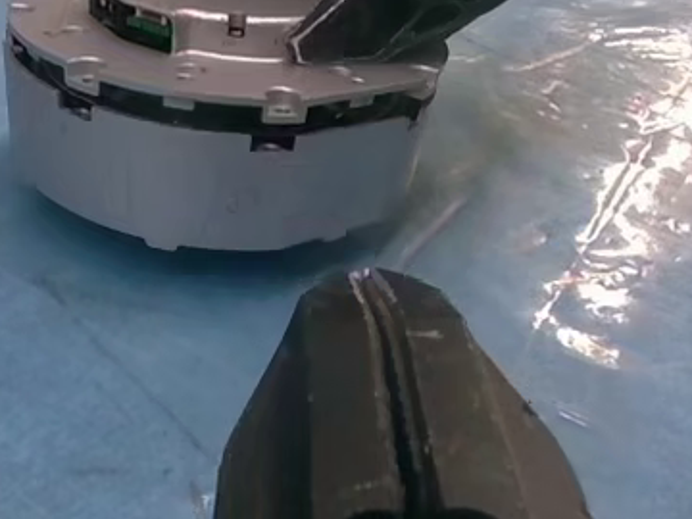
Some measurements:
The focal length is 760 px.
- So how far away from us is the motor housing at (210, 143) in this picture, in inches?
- That's 5.0in.
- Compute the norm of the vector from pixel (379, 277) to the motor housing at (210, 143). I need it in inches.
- 1.9in or so.
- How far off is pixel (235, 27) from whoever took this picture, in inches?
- It's 5.4in away.
